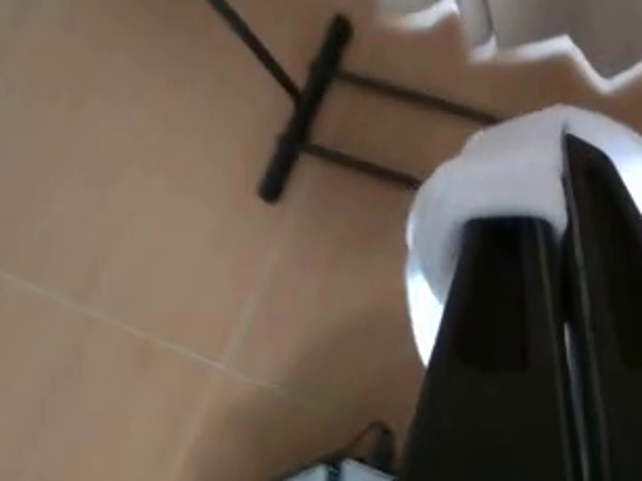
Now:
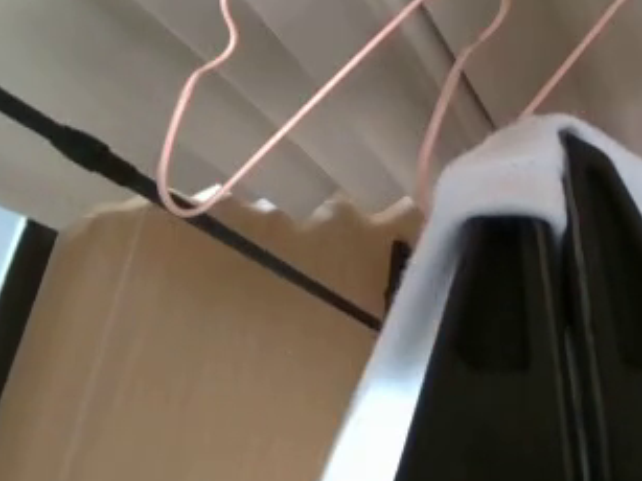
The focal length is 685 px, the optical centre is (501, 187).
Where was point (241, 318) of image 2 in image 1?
[154, 40]
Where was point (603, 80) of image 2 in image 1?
out of view
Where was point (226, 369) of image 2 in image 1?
[125, 85]
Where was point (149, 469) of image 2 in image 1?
[20, 157]
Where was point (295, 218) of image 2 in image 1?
out of view
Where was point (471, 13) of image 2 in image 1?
out of view
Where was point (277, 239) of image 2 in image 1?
out of view
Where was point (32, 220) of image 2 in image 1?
out of view
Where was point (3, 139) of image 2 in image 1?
out of view
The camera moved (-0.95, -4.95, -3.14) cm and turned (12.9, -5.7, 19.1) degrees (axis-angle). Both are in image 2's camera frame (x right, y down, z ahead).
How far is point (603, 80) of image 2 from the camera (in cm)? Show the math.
Match in image 1: out of view, so can't triangulate
Depth by eye: about 100.4 cm
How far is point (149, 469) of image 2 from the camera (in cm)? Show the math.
Match in image 1: (20, 157)
Lens distortion: too large to triangulate
Depth by eye: about 146.1 cm
